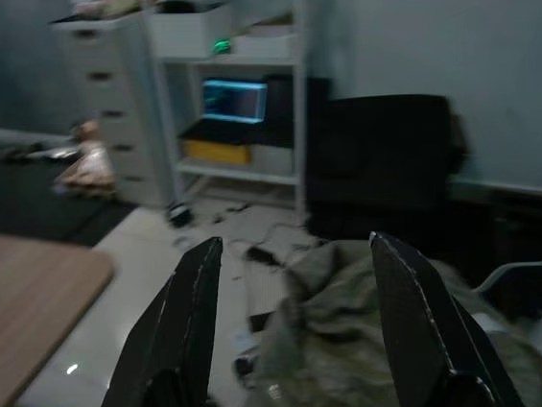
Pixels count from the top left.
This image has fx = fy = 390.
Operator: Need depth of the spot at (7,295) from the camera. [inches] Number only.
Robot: 16.0
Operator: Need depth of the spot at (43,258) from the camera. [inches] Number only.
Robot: 17.7
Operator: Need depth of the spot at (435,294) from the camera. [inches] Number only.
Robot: 3.1
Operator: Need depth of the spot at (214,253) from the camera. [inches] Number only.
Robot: 4.0
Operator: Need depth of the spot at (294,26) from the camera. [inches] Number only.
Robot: 48.0
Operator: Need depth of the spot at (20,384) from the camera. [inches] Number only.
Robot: 12.8
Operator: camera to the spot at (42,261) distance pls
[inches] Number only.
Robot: 17.5
